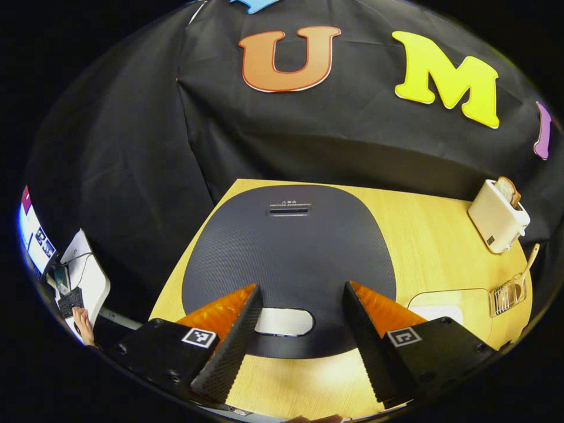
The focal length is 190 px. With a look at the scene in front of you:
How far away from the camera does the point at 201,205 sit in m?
0.777

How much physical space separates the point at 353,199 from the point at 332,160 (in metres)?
0.340

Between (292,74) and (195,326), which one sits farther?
(292,74)

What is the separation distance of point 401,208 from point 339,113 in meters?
0.358

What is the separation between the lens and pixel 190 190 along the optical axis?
71.4 cm

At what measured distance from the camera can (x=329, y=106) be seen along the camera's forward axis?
40.8 centimetres

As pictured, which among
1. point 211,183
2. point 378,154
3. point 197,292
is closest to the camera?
point 197,292

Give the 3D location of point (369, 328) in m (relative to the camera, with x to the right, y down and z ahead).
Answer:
(0.047, 0.076, 0.077)

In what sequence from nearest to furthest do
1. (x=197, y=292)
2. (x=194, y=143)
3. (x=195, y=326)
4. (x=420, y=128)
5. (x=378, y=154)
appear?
1. (x=195, y=326)
2. (x=197, y=292)
3. (x=420, y=128)
4. (x=378, y=154)
5. (x=194, y=143)

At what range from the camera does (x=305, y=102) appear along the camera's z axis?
42.0 cm

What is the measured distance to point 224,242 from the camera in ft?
0.671

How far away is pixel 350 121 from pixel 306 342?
52.0 cm

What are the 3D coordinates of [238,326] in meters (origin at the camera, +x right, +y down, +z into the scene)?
(-0.028, 0.076, 0.088)

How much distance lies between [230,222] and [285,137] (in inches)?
15.56

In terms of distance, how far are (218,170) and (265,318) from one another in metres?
0.683

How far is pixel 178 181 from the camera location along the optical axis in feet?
2.171

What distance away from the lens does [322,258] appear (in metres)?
0.175

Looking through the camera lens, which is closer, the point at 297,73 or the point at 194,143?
the point at 297,73

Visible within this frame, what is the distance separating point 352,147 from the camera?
0.469 m

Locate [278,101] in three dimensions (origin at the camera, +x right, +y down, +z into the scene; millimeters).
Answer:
(-20, -348, 440)

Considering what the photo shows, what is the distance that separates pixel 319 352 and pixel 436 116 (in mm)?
586

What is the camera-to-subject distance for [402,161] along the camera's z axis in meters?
0.441

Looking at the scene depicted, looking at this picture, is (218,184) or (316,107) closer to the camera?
(316,107)
